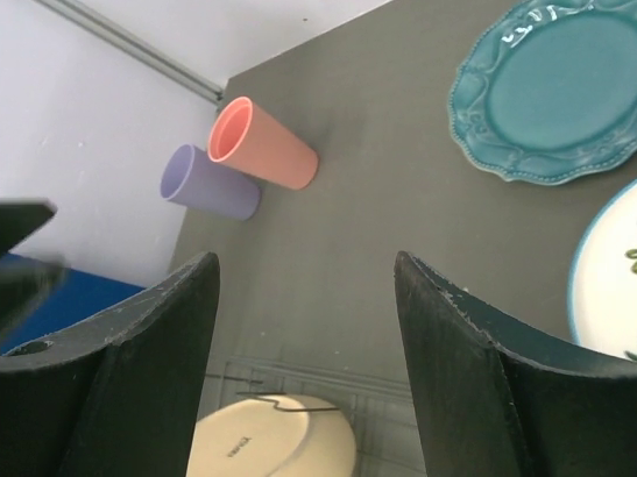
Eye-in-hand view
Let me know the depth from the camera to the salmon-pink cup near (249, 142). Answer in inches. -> Around 21.0in.
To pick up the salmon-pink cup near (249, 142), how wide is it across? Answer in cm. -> The salmon-pink cup near (249, 142): about 7.2cm.
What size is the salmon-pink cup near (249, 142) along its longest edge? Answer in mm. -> It's about 143mm long.
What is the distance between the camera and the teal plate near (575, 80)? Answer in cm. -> Depth: 39.1cm.
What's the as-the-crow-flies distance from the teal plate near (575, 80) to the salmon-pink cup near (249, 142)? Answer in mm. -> Around 336mm, point to point.
